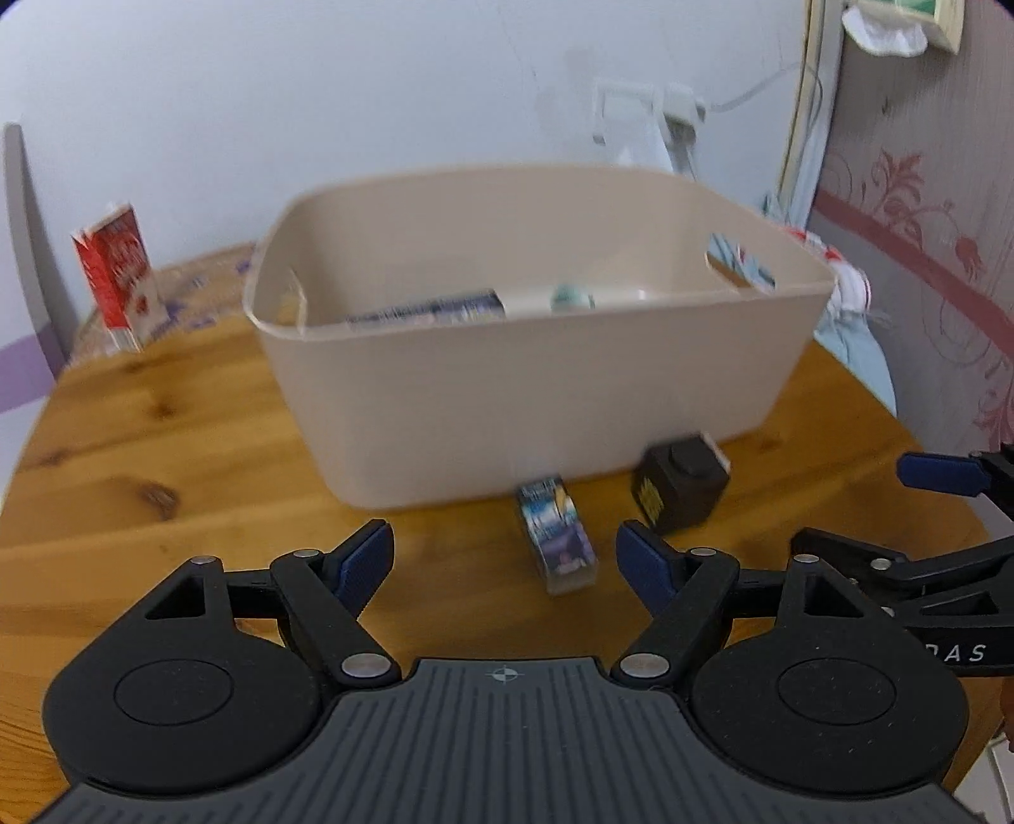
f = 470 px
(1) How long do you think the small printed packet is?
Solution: approximately 5.5 cm
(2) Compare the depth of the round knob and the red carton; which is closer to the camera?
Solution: the round knob
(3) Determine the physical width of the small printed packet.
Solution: approximately 2.5 cm
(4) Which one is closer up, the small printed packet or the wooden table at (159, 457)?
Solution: the small printed packet
